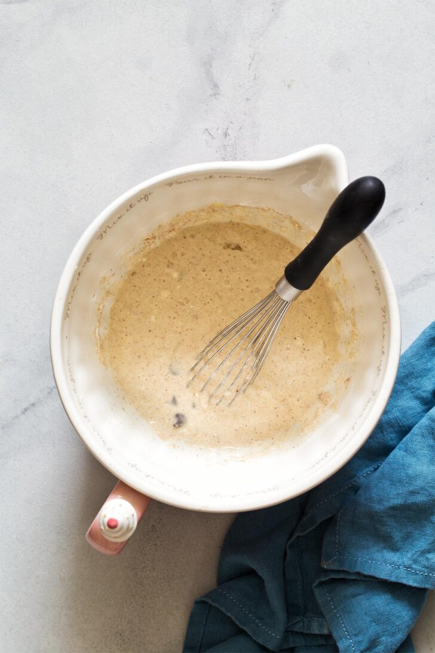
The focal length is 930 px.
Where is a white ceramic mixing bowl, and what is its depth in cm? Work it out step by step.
Position in the image: (134, 435)
Edge pixels: (165, 500), (283, 158)
Apparent span = √((283 - 165)² + (500 - 158)²) = 362 px
Real span ≈ 25.3 cm
Depth = focal length × real span / apparent span = 930 × 25.3 / 362 = 65.0 cm
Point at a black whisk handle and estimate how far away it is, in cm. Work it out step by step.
Position in the image: (337, 229)
Edge pixels: (292, 285), (379, 179)
Apparent span = √((379 - 292)² + (285 - 179)²) = 137 px
Real span ≈ 8.2 cm
Depth = focal length × real span / apparent span = 930 × 8.2 / 137 = 55.7 cm
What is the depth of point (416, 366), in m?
0.690
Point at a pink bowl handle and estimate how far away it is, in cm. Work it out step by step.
Position in the image: (118, 519)
Edge pixels: (98, 551), (135, 490)
Apparent span = √((135 - 98)² + (551 - 490)²) = 71 px
Real span ≈ 4.5 cm
Depth = focal length × real span / apparent span = 930 × 4.5 / 71 = 58.9 cm
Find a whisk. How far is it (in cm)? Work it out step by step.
Position in the image: (273, 308)
Edge pixels: (208, 398), (377, 179)
Apparent span = √((377 - 208)² + (398 - 179)²) = 277 px
Real span ≈ 20.2 cm
Depth = focal length × real span / apparent span = 930 × 20.2 / 277 = 67.8 cm
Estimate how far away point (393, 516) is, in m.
0.683
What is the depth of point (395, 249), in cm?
70.4
